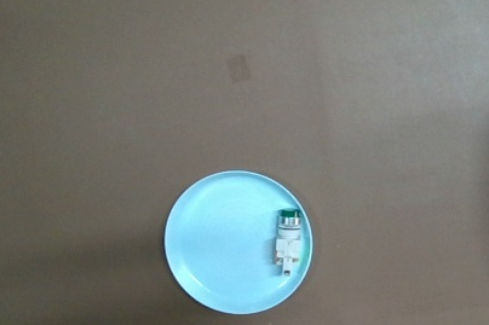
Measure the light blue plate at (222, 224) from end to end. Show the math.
Actual size ≈ 18.5 cm
Opposite edges: (165, 242), (311, 242)
Apparent size = 311 − 165 = 146 px
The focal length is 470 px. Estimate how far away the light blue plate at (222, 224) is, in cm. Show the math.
Distance = focal length × actual size / apparent size = 470 × 18.5 / 146 = 59.6 cm
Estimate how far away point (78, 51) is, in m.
0.563
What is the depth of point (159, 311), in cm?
62.0
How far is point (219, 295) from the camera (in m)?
0.611
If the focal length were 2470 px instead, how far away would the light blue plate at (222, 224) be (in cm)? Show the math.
Distance = focal length × actual size / apparent size = 2470 × 18.5 / 146 = 313.0 cm
